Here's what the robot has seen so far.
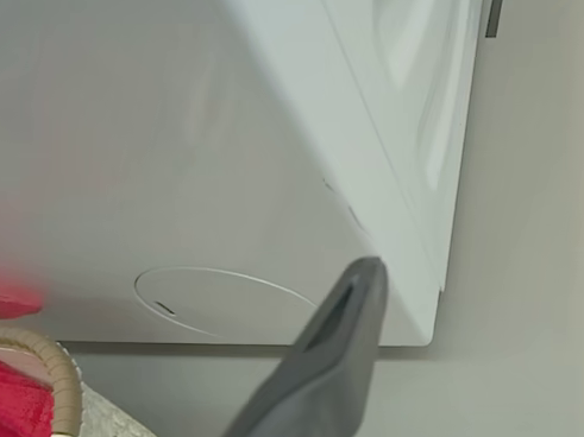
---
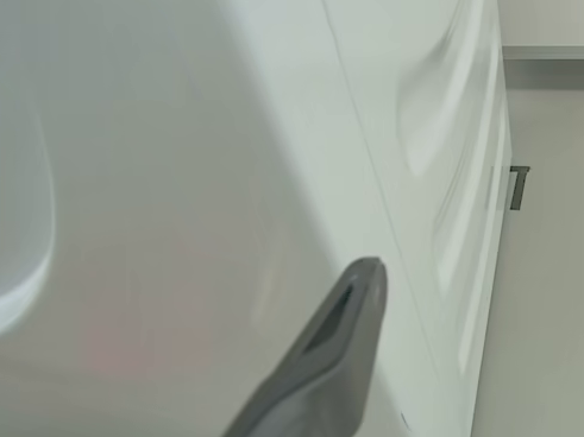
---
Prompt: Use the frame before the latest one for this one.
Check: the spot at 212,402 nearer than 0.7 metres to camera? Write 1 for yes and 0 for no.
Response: 1

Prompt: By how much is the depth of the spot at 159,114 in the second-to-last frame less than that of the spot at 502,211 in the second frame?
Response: 0.366 metres

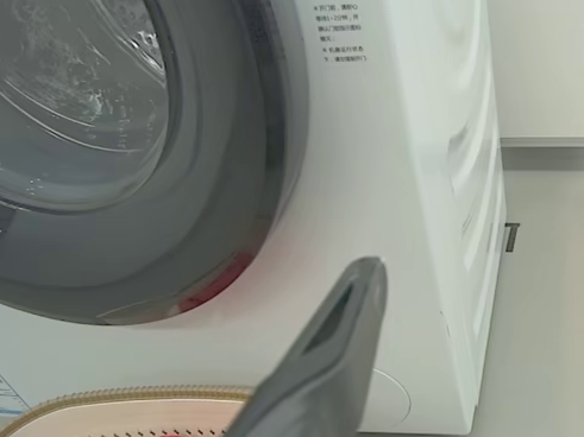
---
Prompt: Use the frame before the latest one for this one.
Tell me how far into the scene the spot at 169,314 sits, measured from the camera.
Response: 0.270 metres

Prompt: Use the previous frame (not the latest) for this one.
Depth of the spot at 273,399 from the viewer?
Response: 0.079 metres

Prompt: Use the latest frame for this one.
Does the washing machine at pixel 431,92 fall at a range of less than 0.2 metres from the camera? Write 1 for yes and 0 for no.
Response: 0

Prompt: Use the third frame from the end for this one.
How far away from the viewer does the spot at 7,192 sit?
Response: 0.304 metres

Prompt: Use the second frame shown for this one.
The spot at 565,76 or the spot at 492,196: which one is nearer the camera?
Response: The spot at 492,196

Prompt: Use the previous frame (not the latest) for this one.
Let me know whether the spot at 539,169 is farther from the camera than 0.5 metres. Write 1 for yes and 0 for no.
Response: 1

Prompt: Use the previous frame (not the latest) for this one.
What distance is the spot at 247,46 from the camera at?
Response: 0.163 metres

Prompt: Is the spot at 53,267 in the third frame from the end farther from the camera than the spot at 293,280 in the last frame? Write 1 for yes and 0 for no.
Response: 0

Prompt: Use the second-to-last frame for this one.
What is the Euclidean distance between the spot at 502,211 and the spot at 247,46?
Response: 0.493 metres

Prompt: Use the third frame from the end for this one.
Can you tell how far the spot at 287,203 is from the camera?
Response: 0.260 metres

